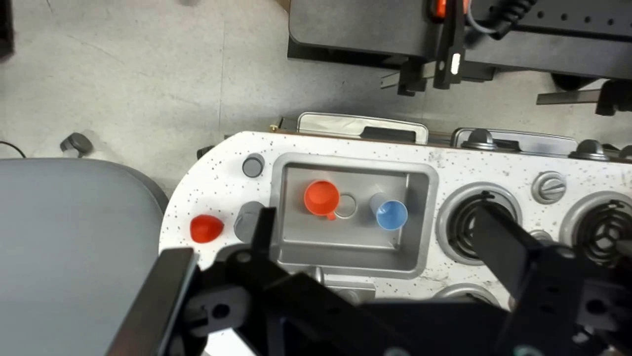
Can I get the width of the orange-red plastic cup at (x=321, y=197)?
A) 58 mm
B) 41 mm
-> A)
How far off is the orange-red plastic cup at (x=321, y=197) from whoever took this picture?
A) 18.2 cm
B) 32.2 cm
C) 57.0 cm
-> C)
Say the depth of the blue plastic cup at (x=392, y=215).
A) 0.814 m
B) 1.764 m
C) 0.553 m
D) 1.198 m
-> C)
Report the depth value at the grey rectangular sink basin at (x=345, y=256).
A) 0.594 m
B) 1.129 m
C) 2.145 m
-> A)
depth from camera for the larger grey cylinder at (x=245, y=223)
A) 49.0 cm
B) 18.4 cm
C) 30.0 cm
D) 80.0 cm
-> A)
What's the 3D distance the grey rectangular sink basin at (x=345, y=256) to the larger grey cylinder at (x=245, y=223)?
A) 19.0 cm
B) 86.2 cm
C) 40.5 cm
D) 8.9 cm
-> A)
